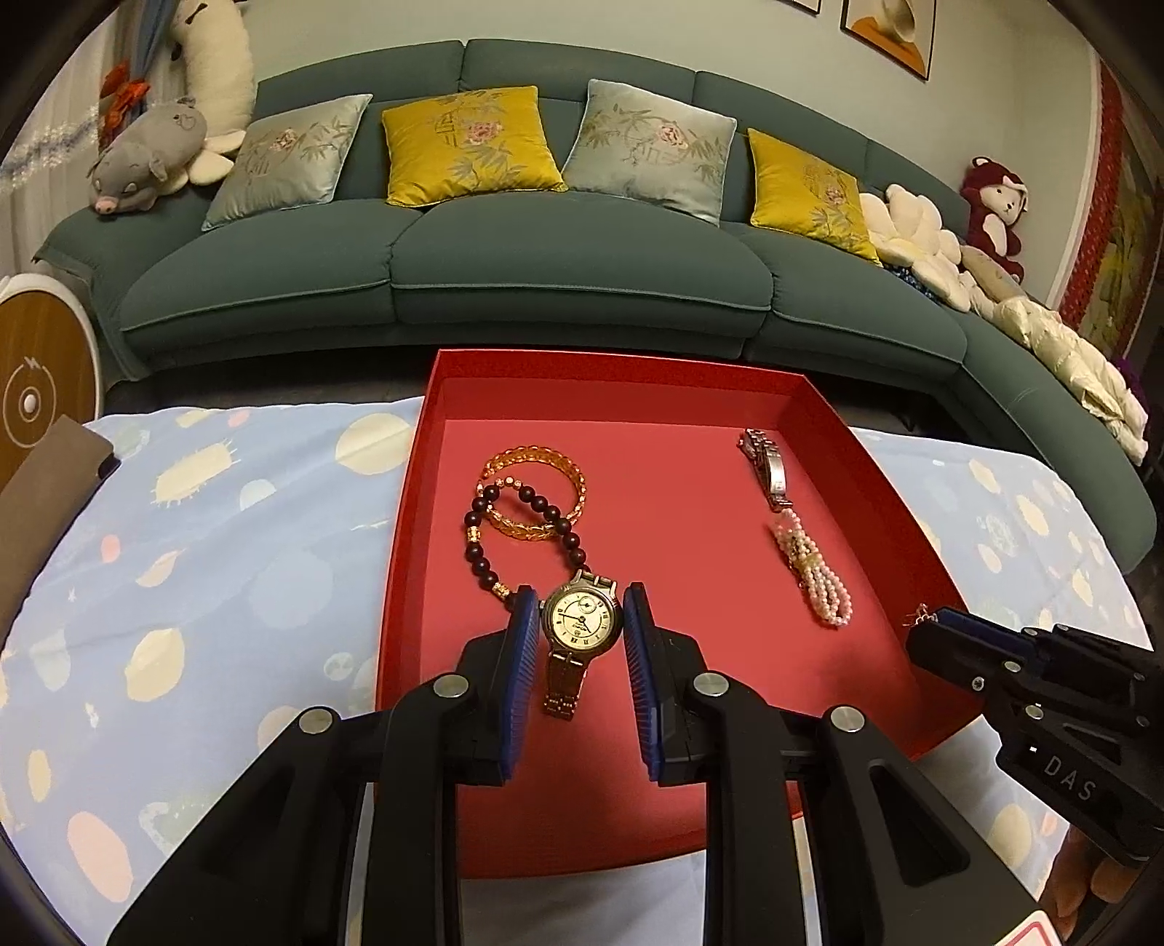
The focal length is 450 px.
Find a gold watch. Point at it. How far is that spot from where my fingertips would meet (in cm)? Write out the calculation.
Where the fingertips would meet: pixel (584, 606), depth ≈ 13.1 cm
Gold watch: pixel (580, 615), depth ≈ 11.5 cm
Forward = object depth - fingertip depth = 11.5 - 13.1 = -1.6 cm
Right of the fingertips ≈ -0.1 cm
Down from the fingertips ≈ -0.2 cm
Distance = sqrt(forward^2 + right^2 + down^2) = sqrt((-1.6)^2 + (-0.1)^2 + (-0.2)^2) = 1.6 cm
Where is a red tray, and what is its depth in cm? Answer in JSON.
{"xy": [676, 517], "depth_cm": 23.5}
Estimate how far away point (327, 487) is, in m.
0.215
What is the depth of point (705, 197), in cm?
93.1
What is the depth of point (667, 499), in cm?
24.3
